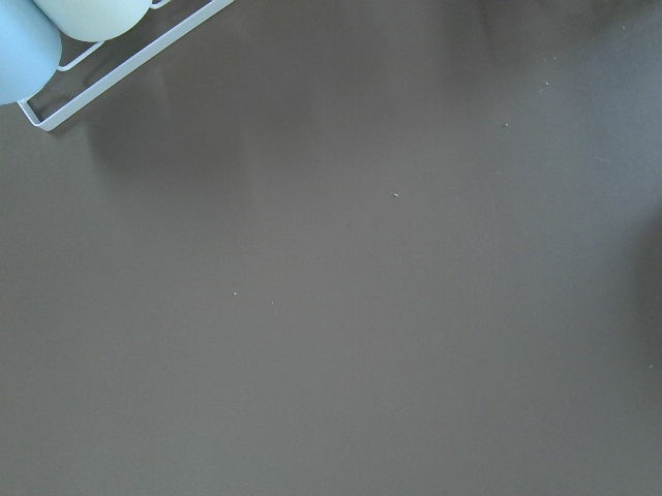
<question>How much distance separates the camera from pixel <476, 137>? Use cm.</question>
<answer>Estimated at 38.1 cm.</answer>
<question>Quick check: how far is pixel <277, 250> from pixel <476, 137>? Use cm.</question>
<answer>About 18.1 cm.</answer>
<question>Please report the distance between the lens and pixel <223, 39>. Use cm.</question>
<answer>Roughly 38.8 cm from the viewpoint.</answer>
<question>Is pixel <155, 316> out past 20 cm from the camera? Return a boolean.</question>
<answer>true</answer>
